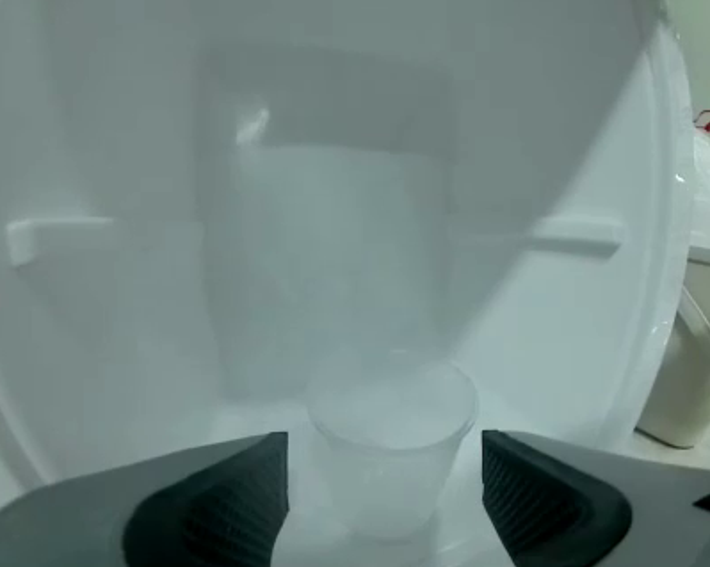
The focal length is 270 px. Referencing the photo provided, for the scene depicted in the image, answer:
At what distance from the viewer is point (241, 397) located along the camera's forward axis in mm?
194

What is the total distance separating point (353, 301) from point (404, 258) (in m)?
0.053

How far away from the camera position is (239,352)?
189 mm

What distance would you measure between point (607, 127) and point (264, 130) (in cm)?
20.4

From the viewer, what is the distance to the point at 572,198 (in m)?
0.118

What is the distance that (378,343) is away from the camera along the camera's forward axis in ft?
0.715

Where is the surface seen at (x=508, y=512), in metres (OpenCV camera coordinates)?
(0.044, 0.069, 0.056)

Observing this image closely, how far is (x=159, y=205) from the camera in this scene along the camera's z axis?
5.77 inches

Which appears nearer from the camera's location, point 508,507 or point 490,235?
point 508,507

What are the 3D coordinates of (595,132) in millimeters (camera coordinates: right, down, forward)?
(124, -85, 100)

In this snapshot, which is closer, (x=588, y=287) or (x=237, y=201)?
(x=588, y=287)

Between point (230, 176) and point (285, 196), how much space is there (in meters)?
0.039

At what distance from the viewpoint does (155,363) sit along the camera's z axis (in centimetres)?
15.8

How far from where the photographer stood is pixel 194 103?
5.85 inches

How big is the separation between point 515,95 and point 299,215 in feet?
0.565

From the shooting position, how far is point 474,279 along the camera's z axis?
194 millimetres

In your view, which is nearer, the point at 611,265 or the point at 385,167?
the point at 611,265
